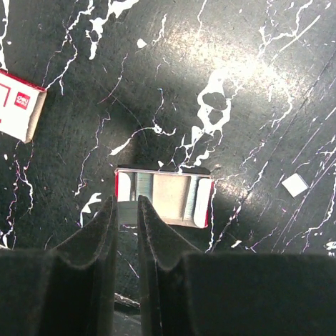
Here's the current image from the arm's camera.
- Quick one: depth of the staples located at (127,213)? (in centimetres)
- 15.9 cm
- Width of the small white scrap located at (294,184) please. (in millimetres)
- 13 mm
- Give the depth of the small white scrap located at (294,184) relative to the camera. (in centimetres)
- 19.9 cm
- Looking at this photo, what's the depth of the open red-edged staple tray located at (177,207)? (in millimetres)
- 212 mm
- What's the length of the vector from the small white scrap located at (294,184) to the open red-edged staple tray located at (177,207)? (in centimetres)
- 8.4 cm
